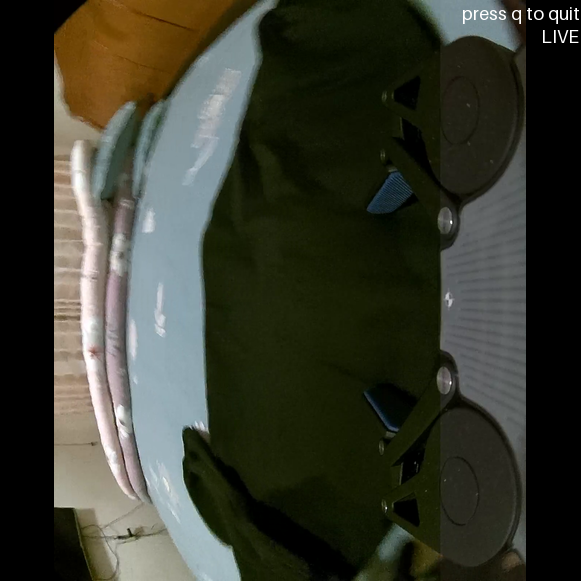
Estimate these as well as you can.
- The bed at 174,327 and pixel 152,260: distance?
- Roughly 9.3 in
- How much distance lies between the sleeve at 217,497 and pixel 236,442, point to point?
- Roughly 5.6 in
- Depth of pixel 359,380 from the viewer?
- Roughly 6.4 in
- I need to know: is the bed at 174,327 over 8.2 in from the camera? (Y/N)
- Y
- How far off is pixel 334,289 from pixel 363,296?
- Roughly 0.9 in
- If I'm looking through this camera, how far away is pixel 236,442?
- Roughly 10.2 in
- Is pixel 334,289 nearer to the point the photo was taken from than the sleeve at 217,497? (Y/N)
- Y
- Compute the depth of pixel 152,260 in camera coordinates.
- Roughly 22.1 in
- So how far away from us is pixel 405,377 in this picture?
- Roughly 5.6 in
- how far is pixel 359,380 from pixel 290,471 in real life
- Roughly 4.6 in
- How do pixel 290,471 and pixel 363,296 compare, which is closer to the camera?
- Pixel 363,296
